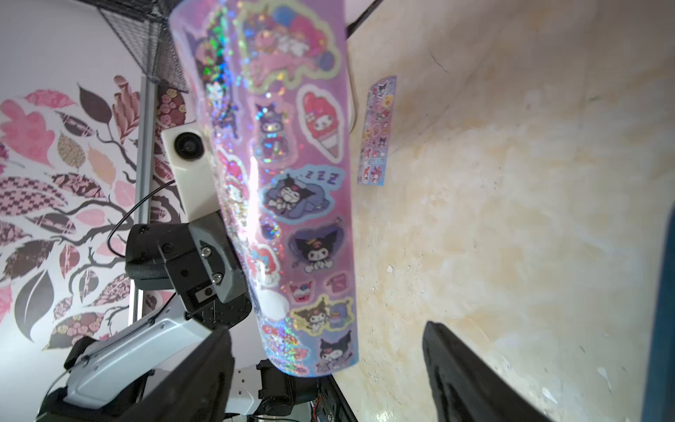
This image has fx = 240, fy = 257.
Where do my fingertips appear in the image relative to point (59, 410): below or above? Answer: In the image, the fingertips are above point (59, 410).
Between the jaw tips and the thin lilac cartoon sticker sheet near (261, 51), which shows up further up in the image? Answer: The thin lilac cartoon sticker sheet near (261, 51) is further up in the image.
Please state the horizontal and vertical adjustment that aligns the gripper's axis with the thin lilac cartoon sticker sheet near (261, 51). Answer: The gripper should go 0.8 inches to the left and 3.7 inches up.
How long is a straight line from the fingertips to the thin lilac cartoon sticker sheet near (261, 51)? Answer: 3.8 inches, roughly.
